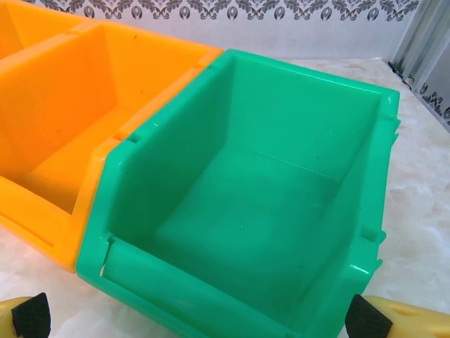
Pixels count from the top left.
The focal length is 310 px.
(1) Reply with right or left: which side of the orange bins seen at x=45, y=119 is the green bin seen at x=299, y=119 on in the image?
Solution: Right.
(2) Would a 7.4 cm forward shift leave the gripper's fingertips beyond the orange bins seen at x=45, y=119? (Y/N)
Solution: N.
